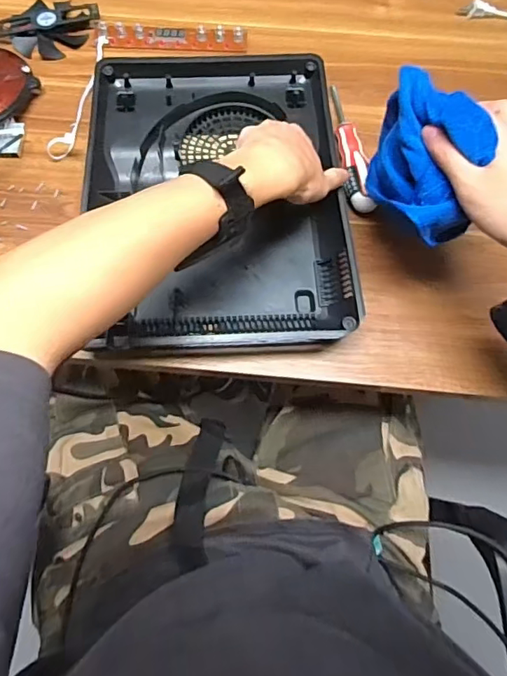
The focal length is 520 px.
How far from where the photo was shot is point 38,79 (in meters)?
0.593

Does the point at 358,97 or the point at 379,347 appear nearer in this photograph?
the point at 379,347

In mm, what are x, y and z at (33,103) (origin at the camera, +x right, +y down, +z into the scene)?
(-279, -294, 592)

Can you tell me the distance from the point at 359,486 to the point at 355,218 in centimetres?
31.8

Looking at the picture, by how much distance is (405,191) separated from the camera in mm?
446

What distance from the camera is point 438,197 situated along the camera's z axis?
16.59 inches

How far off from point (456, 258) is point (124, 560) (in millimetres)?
482

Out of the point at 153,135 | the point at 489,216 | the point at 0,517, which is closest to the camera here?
the point at 0,517

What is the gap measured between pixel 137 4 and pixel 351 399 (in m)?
0.617

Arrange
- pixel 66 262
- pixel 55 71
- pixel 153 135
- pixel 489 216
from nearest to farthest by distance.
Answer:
pixel 66 262, pixel 489 216, pixel 153 135, pixel 55 71

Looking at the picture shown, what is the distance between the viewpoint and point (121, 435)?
68.7 cm

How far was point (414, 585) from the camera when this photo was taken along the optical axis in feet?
2.215

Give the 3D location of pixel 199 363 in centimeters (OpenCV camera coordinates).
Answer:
(-5.7, 1.9, 55.3)

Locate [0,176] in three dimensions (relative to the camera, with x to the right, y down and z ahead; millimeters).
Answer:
(-297, -187, 566)

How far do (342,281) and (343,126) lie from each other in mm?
195

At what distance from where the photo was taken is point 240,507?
649 mm

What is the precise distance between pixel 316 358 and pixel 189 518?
0.744 feet

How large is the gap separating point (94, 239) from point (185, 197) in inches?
2.82

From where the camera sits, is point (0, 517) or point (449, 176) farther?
point (449, 176)

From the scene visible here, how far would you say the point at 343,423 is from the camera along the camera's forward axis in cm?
72.6

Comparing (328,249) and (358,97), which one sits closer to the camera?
(328,249)

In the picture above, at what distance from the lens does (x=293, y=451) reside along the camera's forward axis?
0.729m

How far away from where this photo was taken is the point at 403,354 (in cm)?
56.3
